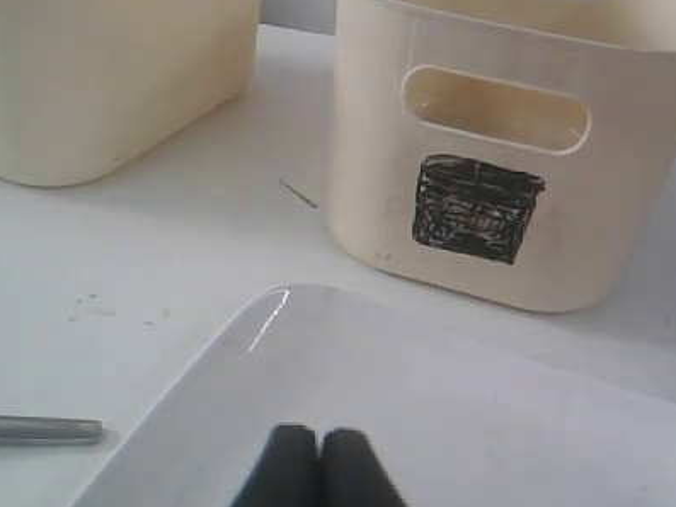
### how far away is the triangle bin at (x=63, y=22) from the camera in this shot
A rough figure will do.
around 16 in

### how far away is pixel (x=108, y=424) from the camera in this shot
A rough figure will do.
around 13 in

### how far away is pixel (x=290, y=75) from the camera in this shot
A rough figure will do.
around 26 in

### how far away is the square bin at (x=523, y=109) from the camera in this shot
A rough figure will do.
around 22 in

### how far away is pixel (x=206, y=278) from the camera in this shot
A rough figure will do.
around 17 in

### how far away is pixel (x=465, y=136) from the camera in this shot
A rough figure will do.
around 15 in

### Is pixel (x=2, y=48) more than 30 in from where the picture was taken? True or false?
false

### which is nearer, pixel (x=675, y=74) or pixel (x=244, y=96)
pixel (x=675, y=74)

